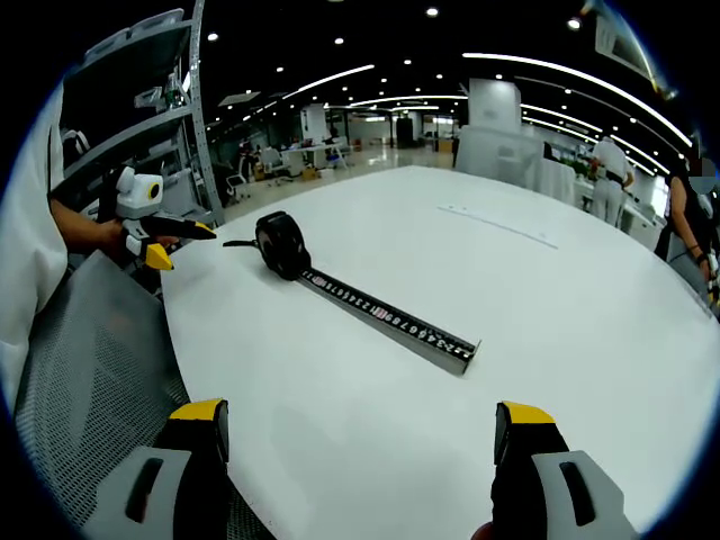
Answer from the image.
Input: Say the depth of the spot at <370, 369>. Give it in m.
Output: I'd say 0.194 m.
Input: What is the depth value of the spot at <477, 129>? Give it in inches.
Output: Looks like 36.2 in.
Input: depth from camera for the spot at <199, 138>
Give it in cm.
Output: Roughly 72.6 cm.
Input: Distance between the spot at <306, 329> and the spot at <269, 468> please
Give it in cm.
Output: Estimated: 14.3 cm.
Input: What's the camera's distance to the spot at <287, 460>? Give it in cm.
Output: Maybe 13.1 cm.
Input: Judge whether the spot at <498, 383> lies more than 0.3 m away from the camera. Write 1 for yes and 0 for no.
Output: 0
